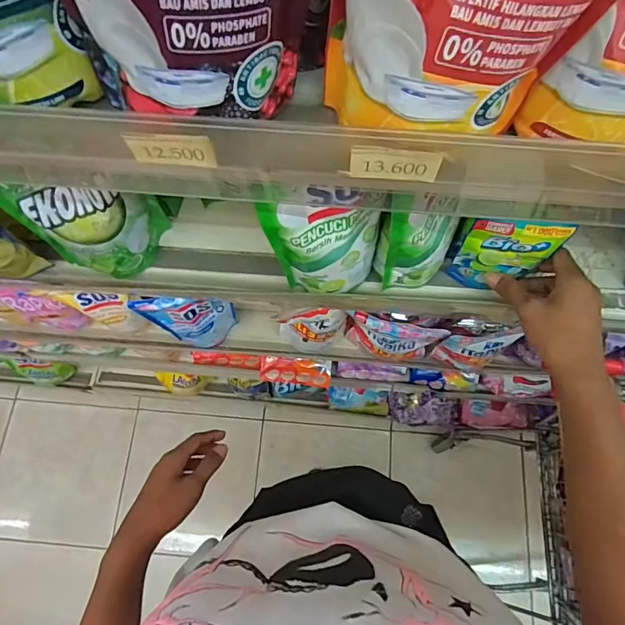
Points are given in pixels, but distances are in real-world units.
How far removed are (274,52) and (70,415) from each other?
158.7cm

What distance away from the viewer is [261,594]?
0.336 m

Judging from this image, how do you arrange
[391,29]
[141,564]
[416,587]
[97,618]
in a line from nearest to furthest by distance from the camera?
1. [391,29]
2. [416,587]
3. [97,618]
4. [141,564]

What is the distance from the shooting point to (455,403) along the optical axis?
4.211ft

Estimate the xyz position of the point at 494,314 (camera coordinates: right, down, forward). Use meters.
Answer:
(0.199, 0.002, 0.495)

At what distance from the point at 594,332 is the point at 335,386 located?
92.7 cm

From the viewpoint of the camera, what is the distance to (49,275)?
21.80 inches

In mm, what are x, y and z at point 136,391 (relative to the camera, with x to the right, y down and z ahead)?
(-568, 256, 1455)

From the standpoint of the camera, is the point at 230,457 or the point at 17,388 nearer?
the point at 230,457

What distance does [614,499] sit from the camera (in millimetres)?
346

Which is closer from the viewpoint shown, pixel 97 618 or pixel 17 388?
pixel 97 618

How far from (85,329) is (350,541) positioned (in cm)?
60.0

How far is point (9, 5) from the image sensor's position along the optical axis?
0.738 ft

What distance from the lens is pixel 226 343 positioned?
791 millimetres

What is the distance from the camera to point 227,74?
9.10 inches

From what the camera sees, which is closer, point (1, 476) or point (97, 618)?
point (97, 618)

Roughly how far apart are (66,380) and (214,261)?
1037 millimetres

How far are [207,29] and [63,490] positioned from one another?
5.414 ft

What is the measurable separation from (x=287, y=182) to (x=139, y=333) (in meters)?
0.531

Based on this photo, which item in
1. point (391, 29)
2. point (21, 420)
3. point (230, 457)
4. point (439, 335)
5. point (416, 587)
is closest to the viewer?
point (391, 29)

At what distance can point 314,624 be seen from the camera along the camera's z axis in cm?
29.9

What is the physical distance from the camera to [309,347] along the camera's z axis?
739 millimetres

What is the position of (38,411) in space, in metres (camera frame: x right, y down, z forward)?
(-0.927, 0.336, 1.526)
